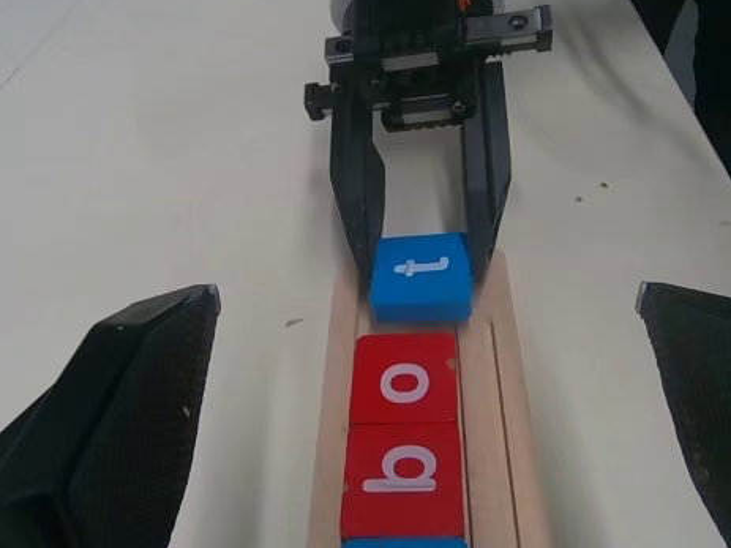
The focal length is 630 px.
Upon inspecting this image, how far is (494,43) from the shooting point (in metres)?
0.207

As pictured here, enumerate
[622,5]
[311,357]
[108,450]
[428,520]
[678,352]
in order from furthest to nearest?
[622,5], [311,357], [428,520], [678,352], [108,450]

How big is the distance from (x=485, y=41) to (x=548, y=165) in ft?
0.283

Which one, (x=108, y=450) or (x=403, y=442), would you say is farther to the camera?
(x=403, y=442)

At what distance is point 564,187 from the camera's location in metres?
0.265

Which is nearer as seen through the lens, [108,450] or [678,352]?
[108,450]

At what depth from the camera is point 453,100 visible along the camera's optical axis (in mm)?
229

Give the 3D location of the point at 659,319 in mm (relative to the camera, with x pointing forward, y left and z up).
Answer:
(98, -47, -7)

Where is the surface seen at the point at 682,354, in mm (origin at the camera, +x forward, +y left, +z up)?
(91, -47, -12)

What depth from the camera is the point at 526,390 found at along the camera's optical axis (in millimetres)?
193

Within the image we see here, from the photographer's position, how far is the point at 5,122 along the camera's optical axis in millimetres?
381

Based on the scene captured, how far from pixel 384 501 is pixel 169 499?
0.095 meters

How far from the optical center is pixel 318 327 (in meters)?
0.231

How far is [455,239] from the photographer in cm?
22.0

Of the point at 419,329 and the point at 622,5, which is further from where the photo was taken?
the point at 622,5

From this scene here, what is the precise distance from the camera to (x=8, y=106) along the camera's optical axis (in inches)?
15.55

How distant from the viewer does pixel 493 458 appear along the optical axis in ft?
0.590

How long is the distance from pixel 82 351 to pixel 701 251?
22.9 cm

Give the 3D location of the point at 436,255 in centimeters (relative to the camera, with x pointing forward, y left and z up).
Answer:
(21.7, -2.5, 0.7)

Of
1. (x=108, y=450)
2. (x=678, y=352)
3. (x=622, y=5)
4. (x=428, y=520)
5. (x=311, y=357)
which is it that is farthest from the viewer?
(x=622, y=5)

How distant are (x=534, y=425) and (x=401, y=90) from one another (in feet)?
0.418
